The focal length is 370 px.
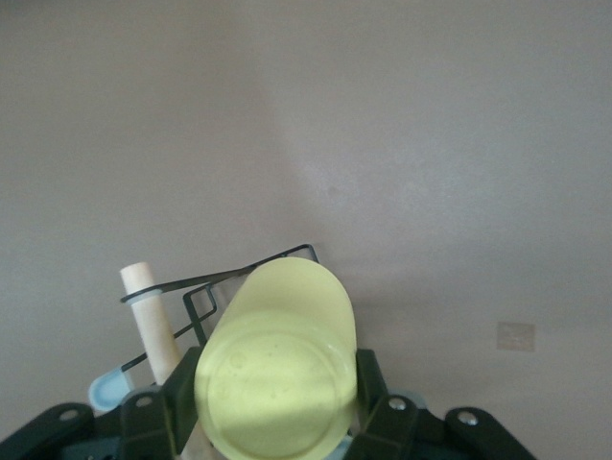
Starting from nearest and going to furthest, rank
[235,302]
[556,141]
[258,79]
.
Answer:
1. [235,302]
2. [556,141]
3. [258,79]

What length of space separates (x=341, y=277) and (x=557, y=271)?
0.597 ft

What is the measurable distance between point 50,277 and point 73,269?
0.094 ft

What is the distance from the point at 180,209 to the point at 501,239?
0.297 metres

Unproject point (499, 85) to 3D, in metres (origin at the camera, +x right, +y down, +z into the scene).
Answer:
(0.170, -0.126, 0.322)

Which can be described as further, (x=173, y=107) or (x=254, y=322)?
(x=173, y=107)

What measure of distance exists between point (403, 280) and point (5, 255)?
0.415 metres

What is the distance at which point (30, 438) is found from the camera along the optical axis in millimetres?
97

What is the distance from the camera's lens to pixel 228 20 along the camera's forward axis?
14.40 inches

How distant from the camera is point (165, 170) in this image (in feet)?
1.215

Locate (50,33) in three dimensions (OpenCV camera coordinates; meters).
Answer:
(-0.274, -0.211, 0.397)

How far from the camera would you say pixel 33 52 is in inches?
15.75

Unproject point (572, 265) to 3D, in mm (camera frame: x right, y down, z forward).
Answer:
(223, 30, 307)

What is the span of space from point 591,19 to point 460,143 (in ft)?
0.484

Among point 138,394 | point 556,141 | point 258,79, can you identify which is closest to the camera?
point 138,394

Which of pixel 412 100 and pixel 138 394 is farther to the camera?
pixel 412 100

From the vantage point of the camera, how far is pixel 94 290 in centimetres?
37.8

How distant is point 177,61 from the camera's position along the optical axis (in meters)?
0.373

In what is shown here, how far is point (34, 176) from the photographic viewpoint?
395 millimetres

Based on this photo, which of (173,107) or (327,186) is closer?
(327,186)

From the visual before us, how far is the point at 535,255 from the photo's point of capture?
0.312m

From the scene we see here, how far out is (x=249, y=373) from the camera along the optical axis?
128 mm

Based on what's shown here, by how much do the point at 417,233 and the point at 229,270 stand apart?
0.581 ft
